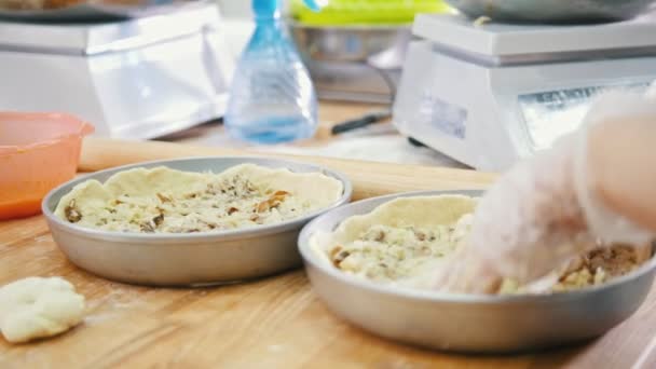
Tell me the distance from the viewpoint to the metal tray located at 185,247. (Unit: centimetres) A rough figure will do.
~98 cm

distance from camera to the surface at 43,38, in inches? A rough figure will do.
~56 in

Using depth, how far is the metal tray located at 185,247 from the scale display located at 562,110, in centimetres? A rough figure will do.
~45 cm

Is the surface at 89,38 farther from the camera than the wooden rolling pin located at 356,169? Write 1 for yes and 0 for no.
1

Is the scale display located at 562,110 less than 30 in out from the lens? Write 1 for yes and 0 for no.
0

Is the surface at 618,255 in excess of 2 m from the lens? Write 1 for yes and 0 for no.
0

